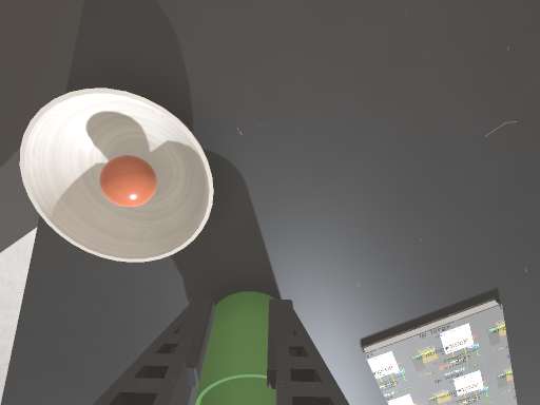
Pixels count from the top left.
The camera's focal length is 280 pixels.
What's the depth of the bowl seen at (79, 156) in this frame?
roughly 8.6 inches
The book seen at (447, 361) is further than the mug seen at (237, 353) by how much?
roughly 4.6 inches
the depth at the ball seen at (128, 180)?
roughly 7.8 inches
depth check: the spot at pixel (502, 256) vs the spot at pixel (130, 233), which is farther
the spot at pixel (502, 256)
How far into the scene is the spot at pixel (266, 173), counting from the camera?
roughly 9.7 inches
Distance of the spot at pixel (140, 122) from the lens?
roughly 8.5 inches
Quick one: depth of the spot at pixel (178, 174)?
roughly 9.4 inches
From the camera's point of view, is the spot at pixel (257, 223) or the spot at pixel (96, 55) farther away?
the spot at pixel (257, 223)
